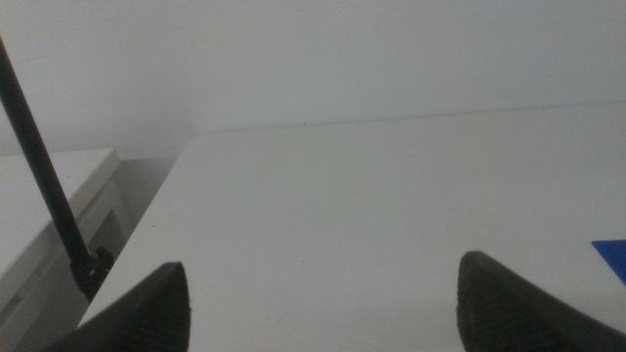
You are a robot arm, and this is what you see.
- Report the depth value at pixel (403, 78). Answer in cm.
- approximately 60 cm
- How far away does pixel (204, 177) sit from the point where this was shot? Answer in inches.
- approximately 21 in
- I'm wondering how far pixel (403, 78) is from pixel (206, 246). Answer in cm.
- approximately 35 cm
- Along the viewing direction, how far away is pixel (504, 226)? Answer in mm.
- approximately 395 mm
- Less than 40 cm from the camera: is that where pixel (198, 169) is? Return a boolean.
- false
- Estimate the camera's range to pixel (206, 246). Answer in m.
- approximately 0.41 m
